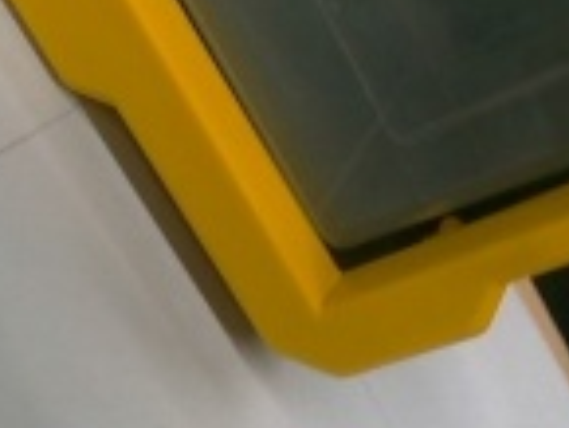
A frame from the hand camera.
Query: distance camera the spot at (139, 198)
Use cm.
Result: 17.2 centimeters
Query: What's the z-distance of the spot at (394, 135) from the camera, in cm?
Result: 15.9 centimeters
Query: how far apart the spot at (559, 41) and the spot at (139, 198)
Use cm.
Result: 8.4 centimeters
